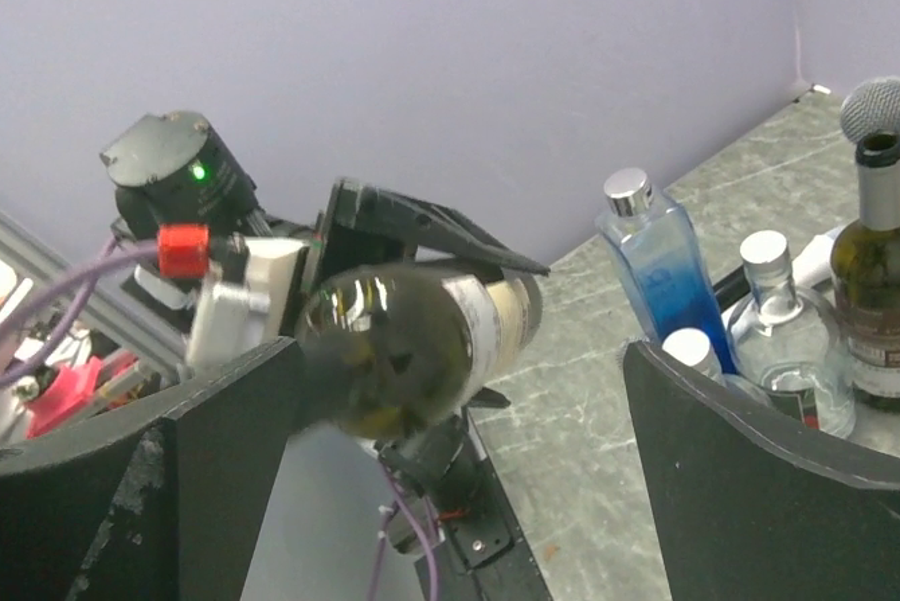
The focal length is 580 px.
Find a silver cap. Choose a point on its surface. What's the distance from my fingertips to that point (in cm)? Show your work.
Where the fingertips would meet: at (459, 349), depth ≈ 14.9 cm
Silver cap: at (627, 187), depth ≈ 44.4 cm
Ahead = object depth − fingertip depth = 44.4 − 14.9 = 29.5 cm
Right of the fingertips ≈ 11.7 cm
Down from the fingertips ≈ -8.6 cm
Distance = √(ahead² + right² + down²) = √(29.5² + 11.7² + (-8.6)²) = 32.9 cm
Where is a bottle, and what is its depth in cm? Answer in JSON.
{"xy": [888, 252], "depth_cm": 42.1}
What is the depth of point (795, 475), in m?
0.07
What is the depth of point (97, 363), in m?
1.32
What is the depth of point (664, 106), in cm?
86.9
